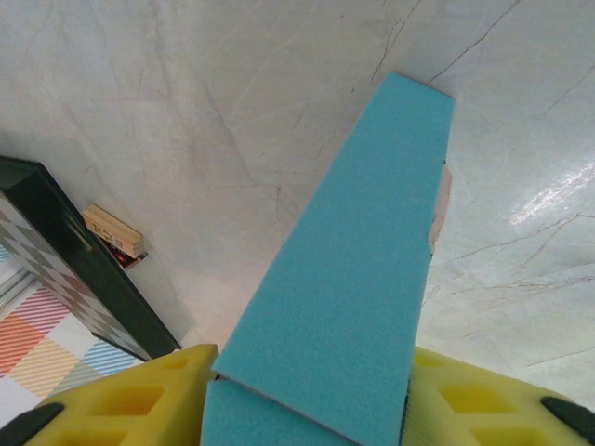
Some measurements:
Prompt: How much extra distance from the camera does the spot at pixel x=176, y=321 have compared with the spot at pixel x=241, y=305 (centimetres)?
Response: 14.2

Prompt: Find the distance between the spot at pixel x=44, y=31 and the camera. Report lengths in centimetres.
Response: 21.9

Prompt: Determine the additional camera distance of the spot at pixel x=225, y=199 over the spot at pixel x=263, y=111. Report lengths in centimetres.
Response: 6.7

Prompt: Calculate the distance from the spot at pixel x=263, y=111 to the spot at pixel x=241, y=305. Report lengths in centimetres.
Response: 22.4

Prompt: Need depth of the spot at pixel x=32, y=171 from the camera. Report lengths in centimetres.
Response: 35.3

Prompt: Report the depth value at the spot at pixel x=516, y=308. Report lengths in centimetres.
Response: 19.4

